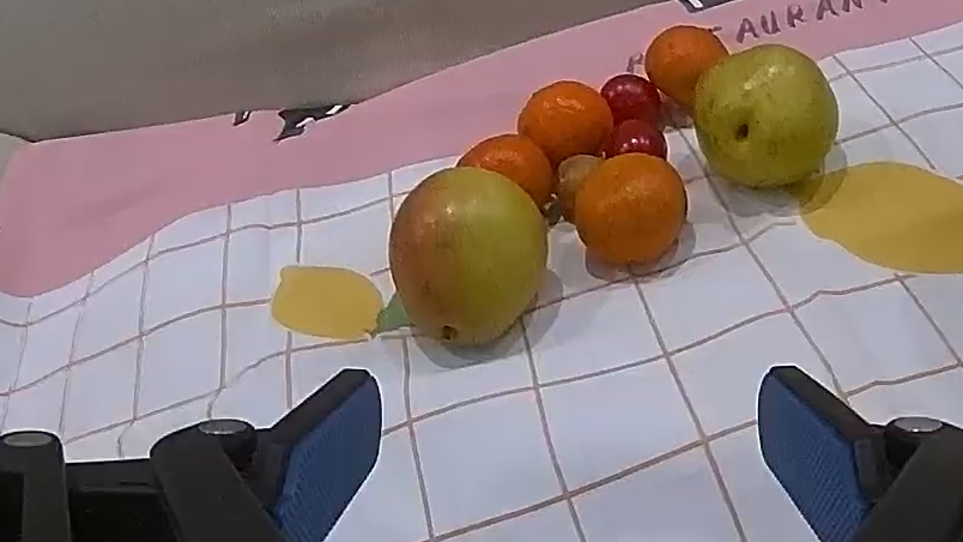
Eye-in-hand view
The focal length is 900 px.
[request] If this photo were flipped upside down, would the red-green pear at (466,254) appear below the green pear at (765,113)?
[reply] no
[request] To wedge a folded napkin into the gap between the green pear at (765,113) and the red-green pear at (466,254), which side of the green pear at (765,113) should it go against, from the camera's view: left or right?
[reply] left
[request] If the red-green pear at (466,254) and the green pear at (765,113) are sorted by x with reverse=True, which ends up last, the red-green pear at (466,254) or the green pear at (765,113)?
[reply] the red-green pear
